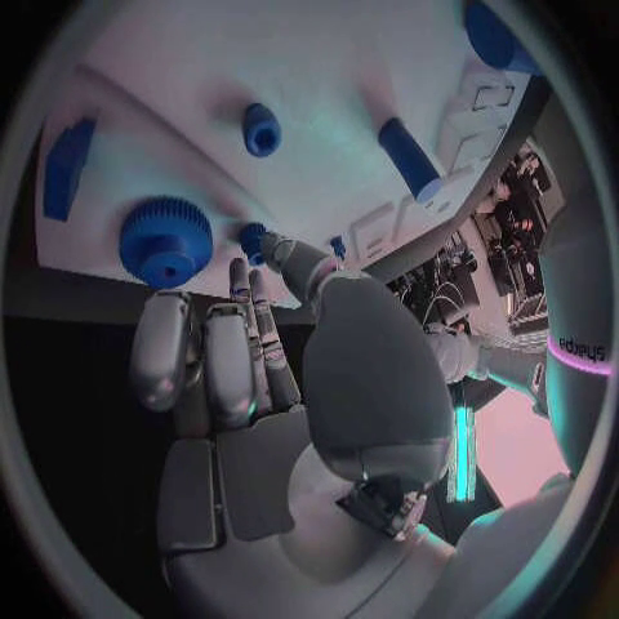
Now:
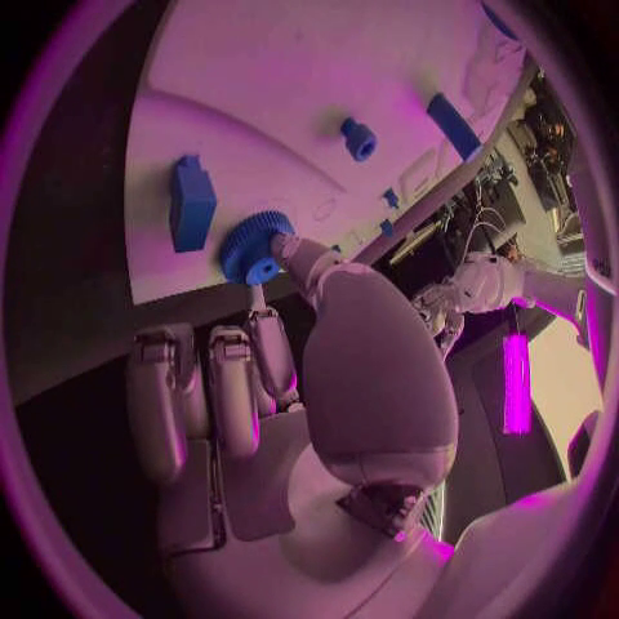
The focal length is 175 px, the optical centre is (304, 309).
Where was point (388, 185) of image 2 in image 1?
[338, 231]
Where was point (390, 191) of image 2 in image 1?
[338, 238]
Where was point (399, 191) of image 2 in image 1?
[349, 242]
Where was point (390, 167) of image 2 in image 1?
[334, 205]
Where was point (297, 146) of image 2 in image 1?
[185, 126]
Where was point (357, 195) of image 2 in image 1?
[292, 229]
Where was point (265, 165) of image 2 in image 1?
[160, 149]
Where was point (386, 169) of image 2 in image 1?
[329, 206]
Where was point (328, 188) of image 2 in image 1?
[249, 206]
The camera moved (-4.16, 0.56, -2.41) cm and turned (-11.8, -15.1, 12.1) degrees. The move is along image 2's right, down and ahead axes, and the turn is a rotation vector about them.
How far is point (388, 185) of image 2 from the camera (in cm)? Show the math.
In image 1: (338, 231)
Lens distortion: too large to triangulate
Depth ≈ 17.0 cm
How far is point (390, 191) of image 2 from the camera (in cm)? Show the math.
In image 1: (338, 238)
Lens distortion: too large to triangulate
Depth ≈ 17.9 cm
